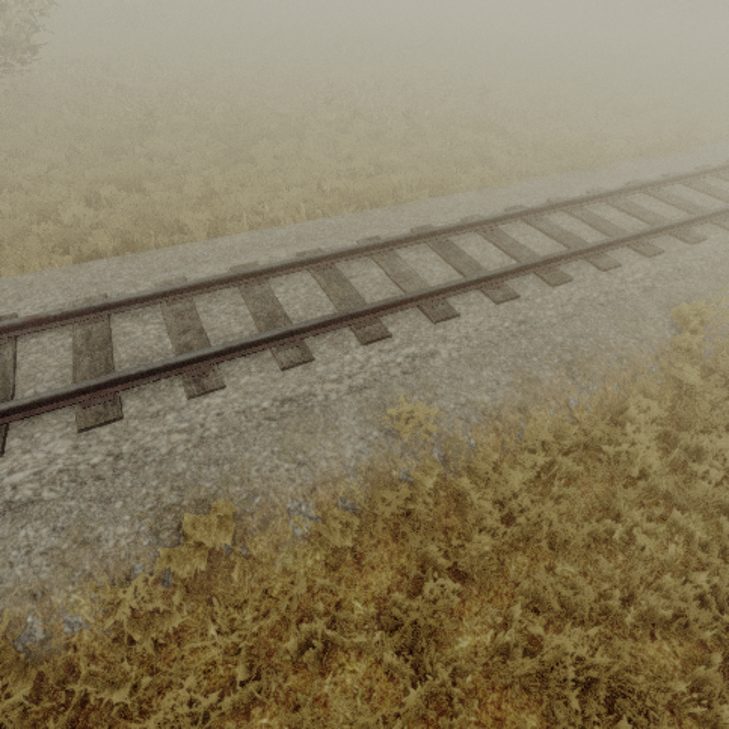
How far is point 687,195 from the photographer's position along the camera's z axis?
9.98 m

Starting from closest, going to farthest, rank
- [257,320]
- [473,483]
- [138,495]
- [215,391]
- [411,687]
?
1. [411,687]
2. [138,495]
3. [473,483]
4. [215,391]
5. [257,320]

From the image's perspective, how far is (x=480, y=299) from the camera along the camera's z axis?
7.01 metres

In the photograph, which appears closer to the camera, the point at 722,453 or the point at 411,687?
the point at 411,687

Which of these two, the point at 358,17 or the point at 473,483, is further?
the point at 358,17

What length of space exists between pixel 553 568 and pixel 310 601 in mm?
2385

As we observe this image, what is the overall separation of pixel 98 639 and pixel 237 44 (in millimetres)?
26689

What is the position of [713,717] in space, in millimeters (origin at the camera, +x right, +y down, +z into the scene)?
(2711, 2719, 3911)

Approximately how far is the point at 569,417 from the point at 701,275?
4256 millimetres

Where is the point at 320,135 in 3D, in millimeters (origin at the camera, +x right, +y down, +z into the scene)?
(-1273, -6747, 13662)

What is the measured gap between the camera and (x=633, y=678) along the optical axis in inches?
149

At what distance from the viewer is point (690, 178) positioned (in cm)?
1045

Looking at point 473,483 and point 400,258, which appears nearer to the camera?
point 473,483

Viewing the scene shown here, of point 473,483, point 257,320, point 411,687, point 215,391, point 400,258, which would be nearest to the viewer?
point 411,687

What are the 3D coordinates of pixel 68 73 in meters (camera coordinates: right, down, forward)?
(-11.01, -10.89, 17.49)

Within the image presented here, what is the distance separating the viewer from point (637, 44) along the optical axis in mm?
25466

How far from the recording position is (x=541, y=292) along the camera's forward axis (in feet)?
23.6

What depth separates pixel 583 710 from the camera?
13.3ft

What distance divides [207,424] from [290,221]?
17.0 ft

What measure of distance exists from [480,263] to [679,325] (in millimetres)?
3062

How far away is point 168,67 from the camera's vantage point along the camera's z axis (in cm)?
2009

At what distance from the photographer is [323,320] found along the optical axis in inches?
245

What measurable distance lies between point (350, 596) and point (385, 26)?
34027 millimetres
